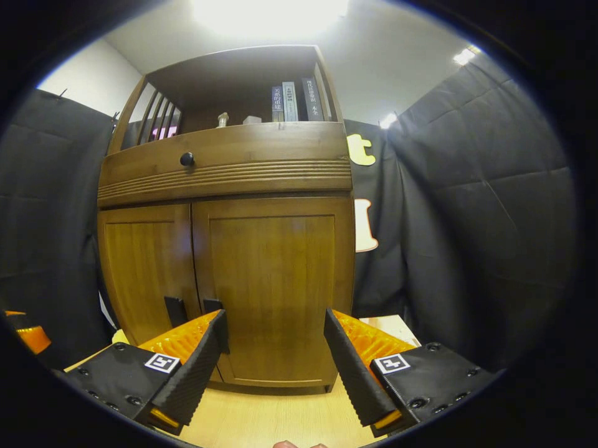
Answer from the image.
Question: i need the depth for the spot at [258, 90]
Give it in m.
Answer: 0.569

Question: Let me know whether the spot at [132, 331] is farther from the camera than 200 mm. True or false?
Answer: True.

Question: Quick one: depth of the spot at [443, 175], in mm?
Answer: 653

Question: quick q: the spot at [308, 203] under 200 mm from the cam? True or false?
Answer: False.

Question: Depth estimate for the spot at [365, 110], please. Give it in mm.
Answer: 951

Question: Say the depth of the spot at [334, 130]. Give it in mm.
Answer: 298

